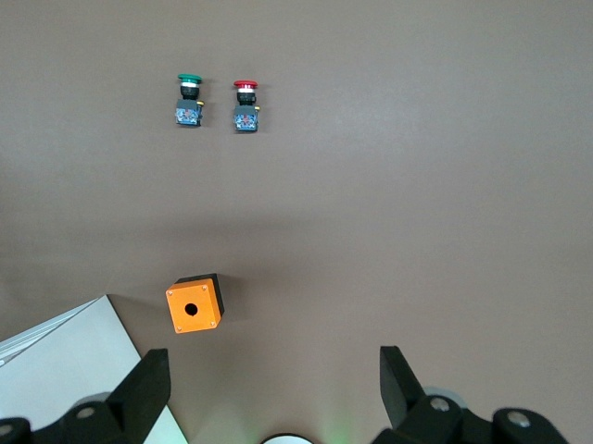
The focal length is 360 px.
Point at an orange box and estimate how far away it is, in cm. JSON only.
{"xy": [195, 300], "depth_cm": 59.8}
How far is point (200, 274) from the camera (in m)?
0.65
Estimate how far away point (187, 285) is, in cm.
60.7
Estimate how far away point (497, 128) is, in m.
0.60
